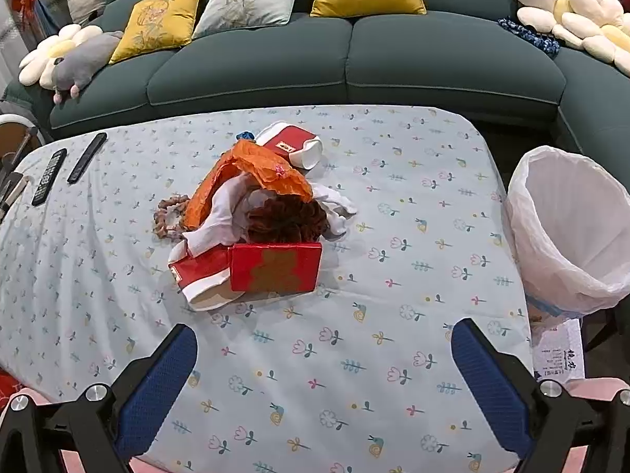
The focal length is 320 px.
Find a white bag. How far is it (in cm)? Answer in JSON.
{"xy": [581, 243], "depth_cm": 44.8}
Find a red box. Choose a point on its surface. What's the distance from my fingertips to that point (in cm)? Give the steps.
Where the fingertips would meet: at (321, 314), depth: about 13.1 cm
Red box: at (287, 266), depth: about 32.9 cm
Forward = object depth - fingertip depth = 32.9 - 13.1 = 19.8 cm
Right of the fingertips: about -3.5 cm
Down from the fingertips: about 0.3 cm
Total distance = sqrt(forward^2 + right^2 + down^2) = sqrt(19.8^2 + (-3.5)^2 + 0.3^2) = 20.1 cm
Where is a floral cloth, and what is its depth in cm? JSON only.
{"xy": [327, 398], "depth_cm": 27.6}
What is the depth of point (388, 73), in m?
0.821
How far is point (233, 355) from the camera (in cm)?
31.0
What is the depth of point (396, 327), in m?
0.311
